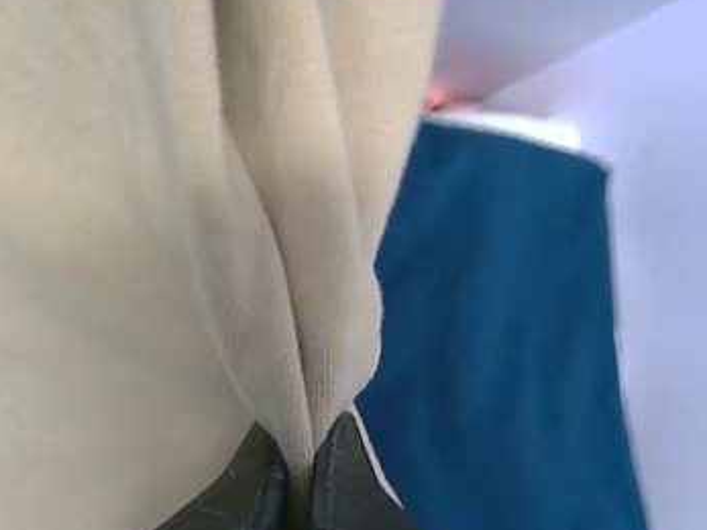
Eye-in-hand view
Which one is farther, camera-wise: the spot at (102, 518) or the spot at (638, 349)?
the spot at (638, 349)
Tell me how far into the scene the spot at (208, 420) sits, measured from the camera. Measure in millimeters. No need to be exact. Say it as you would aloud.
one hundred eighty millimetres
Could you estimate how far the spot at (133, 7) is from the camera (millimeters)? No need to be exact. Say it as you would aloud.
one hundred sixty-two millimetres
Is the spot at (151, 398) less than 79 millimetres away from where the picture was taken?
no
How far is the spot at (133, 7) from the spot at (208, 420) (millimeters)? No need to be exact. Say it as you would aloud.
eighty-nine millimetres
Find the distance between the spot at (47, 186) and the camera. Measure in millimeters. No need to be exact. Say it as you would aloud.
one hundred seventy-three millimetres
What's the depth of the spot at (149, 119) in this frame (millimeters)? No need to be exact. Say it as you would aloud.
one hundred sixty-five millimetres
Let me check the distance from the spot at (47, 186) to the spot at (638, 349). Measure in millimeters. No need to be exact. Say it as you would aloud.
three hundred twenty-two millimetres
